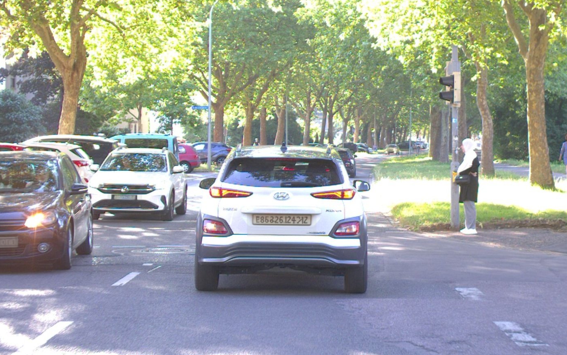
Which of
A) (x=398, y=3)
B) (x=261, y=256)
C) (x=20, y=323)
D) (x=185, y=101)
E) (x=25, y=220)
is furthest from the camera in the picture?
(x=185, y=101)

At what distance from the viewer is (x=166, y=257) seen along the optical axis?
63.7 ft

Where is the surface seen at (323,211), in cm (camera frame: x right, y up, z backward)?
(39, -33, -1374)

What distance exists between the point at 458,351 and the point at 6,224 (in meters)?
7.45

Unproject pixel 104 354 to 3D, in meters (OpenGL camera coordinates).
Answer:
(-1.34, -1.31, -10.48)

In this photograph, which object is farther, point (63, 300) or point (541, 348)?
point (63, 300)

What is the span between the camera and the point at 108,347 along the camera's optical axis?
10.8 meters

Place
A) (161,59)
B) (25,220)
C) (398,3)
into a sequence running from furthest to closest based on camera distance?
(161,59)
(398,3)
(25,220)

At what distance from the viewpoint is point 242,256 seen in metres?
13.7

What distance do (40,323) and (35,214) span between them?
453cm

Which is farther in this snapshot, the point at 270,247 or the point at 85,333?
the point at 270,247

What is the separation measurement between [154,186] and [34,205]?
37.0ft

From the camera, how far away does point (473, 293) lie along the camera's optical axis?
1512 cm

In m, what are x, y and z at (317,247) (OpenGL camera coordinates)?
(0.34, -0.68, -13.71)

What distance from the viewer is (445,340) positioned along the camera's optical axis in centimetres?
1128

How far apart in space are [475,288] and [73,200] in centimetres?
503

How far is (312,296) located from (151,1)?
35322 millimetres

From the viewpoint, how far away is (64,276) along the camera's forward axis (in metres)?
16.6

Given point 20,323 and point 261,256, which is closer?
point 20,323

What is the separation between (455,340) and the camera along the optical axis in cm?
1125

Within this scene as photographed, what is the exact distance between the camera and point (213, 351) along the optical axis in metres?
10.6

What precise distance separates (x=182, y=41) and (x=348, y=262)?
126ft

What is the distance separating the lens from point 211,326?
12.1 meters
